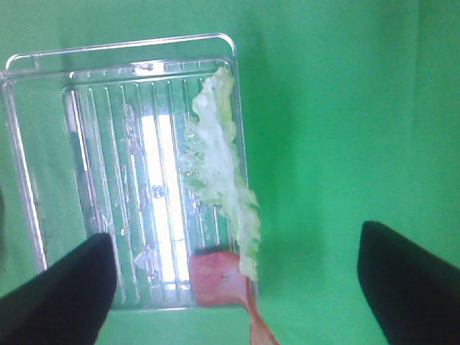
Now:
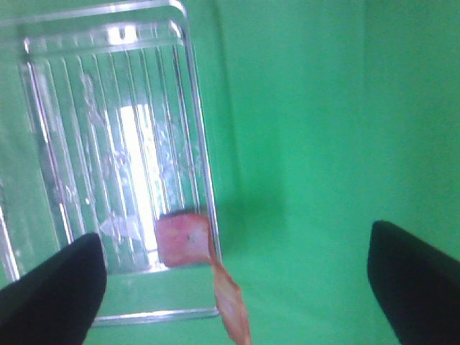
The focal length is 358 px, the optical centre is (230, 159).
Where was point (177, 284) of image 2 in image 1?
[206, 324]
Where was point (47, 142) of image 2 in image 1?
[86, 172]
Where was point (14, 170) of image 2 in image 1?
[50, 197]
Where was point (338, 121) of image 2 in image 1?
[385, 162]
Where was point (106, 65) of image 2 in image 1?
[148, 94]
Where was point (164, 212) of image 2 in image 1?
[198, 248]
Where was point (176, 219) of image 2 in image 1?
[211, 257]
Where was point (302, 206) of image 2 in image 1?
[344, 249]
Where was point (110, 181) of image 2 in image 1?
[146, 213]
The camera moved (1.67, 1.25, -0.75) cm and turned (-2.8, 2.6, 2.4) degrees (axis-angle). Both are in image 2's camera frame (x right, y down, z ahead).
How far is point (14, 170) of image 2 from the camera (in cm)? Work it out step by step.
Same point in image 1: (50, 197)
Lens distortion: small
Corrected for the turn = (50, 197) rotated by (2.8, -2.6, -2.4) degrees = (31, 188)
Shift in y = 188 - 170 = 18 px
Pixels from centre = 188 - 159 = 29 px
Depth = (focal length * move down - pixels from centre * move ahead) / shift = (358 * 1.25 - 29 * (-0.75)) / 18 = (447.5 - (-21.75)) / 18 = 469.25 / 18 = 26.1 cm
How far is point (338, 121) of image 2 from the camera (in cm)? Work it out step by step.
Same point in image 1: (385, 162)
Lens distortion: small
Corrected for the turn = (385, 162) rotated by (2.8, -2.6, -2.4) degrees = (366, 139)
Shift in x = 366 - 338 = 28 px
Pixels from centre = 366 - 230 = 136 px
Depth = (focal length * move right - pixels from centre * move ahead) / shift = (358 * 1.67 - 136 * (-0.75)) / 28 = (597.86 - (-102)) / 28 = 699.86 / 28 = 25.0 cm
